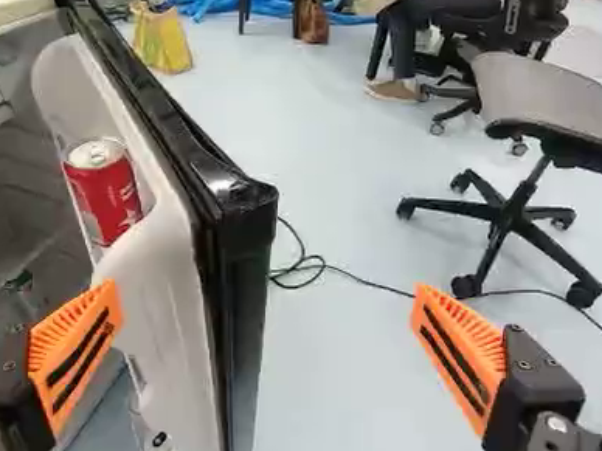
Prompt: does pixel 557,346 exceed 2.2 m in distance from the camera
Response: no

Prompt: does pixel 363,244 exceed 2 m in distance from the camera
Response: no

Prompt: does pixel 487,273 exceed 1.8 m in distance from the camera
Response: no

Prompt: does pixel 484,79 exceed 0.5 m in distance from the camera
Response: yes

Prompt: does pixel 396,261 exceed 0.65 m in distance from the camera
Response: yes

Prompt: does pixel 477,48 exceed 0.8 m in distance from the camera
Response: yes

